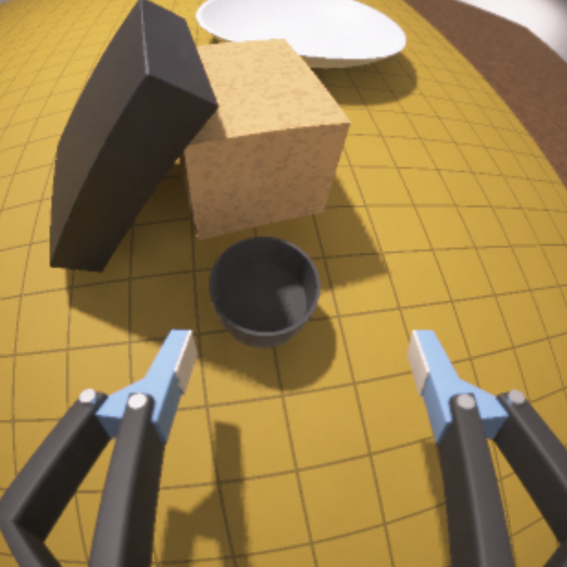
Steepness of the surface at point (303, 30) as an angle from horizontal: 2°
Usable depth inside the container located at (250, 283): 1.6 centimeters
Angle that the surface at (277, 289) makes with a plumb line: 90°
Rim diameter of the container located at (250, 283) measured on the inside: 3.9 centimeters
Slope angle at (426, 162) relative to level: 0°
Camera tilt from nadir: 28°
